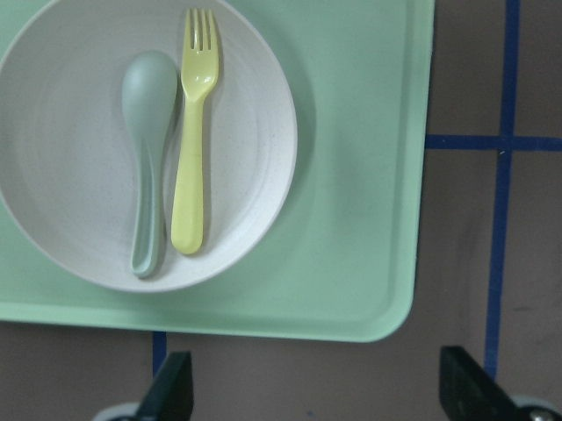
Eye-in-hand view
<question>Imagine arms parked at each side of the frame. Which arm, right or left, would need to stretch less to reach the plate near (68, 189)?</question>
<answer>left</answer>
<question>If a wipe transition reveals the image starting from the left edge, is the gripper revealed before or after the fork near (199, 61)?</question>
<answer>after</answer>
